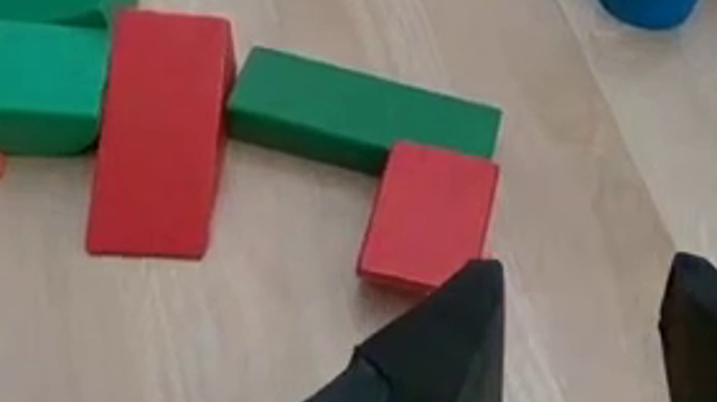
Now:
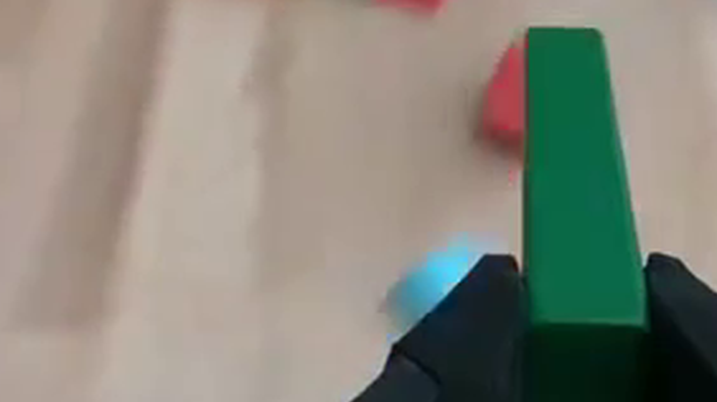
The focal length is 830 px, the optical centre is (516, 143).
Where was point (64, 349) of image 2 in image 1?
out of view
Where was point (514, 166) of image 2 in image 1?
out of view
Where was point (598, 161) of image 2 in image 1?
moved
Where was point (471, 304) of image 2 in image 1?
on the gripper
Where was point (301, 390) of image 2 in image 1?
out of view
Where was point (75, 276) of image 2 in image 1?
out of view
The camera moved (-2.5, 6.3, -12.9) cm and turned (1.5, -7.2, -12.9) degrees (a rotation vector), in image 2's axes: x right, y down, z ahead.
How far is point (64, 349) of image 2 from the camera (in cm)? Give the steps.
In image 1: out of view, so can't triangulate
Depth ≈ 25.9 cm
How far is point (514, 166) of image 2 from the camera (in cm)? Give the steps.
In image 1: out of view, so can't triangulate
Depth ≈ 32.8 cm
